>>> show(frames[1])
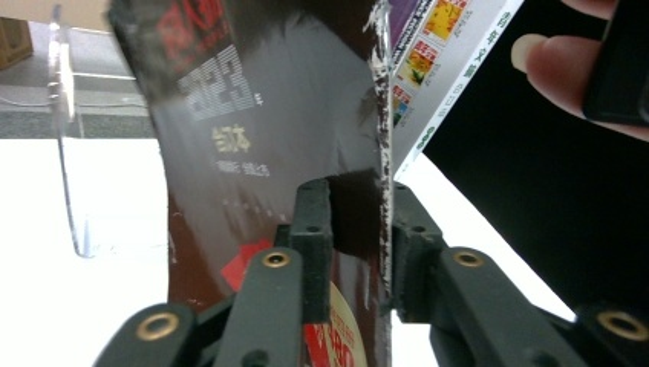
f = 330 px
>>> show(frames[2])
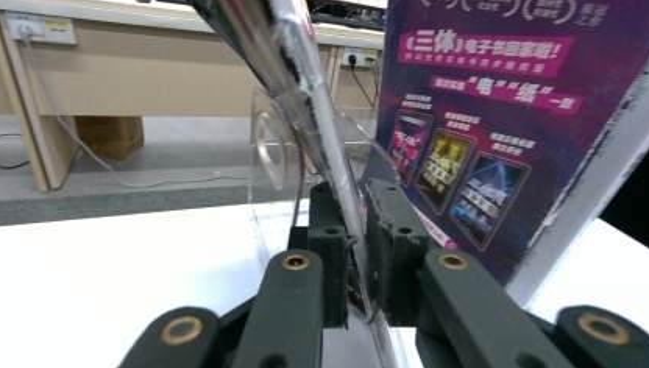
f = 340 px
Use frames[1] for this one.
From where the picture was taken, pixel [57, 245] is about 260 mm away.
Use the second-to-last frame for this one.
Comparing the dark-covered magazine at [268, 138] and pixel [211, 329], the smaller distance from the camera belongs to pixel [211, 329].
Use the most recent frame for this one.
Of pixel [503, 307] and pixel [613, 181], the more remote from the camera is pixel [613, 181].
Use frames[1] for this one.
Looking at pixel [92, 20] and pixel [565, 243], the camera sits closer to pixel [565, 243].
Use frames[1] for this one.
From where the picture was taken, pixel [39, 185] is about 295 mm away.
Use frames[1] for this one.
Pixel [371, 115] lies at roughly 77 mm from the camera.
